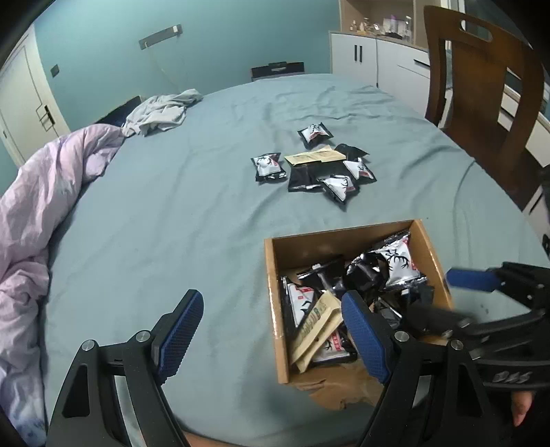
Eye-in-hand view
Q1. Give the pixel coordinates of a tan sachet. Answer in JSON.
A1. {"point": [318, 318]}

